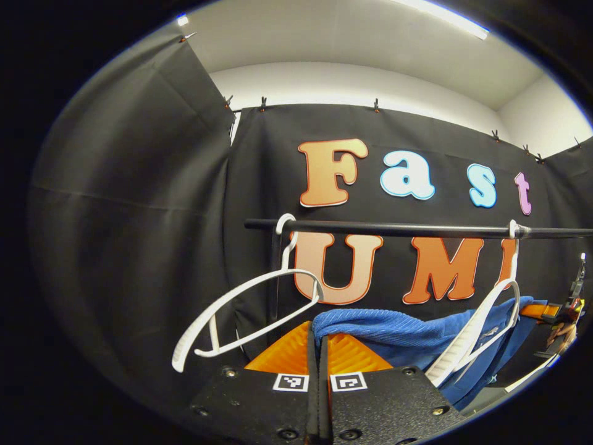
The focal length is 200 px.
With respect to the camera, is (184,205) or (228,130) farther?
(228,130)

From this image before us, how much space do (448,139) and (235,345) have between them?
109.7 cm

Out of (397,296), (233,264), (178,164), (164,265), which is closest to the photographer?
(164,265)

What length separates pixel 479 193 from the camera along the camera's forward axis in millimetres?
573

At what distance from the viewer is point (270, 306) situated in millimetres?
280

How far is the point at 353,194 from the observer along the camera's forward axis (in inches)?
27.80

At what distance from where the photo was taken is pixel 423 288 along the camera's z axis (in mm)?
594

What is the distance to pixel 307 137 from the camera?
0.786 m

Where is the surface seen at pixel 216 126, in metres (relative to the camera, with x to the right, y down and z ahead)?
(-0.372, -0.484, 0.738)

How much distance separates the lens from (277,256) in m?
0.290

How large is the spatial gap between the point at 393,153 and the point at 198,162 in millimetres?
768

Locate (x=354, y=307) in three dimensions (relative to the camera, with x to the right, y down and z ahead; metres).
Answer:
(0.209, 0.360, 0.649)

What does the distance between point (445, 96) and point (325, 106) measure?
895 millimetres

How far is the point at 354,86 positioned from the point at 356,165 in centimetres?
69.8

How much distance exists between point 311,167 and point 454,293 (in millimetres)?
841

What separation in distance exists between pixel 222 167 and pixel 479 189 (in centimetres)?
113.9

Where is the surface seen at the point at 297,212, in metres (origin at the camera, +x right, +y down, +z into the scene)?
(0.003, -0.044, 0.748)

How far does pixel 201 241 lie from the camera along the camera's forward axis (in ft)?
2.080

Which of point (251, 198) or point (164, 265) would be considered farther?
point (251, 198)

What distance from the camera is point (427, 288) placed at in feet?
1.953

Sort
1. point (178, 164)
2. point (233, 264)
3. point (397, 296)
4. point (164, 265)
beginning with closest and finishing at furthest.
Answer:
point (164, 265) → point (178, 164) → point (397, 296) → point (233, 264)

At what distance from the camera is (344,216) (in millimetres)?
704

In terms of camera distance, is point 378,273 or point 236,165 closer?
point 378,273
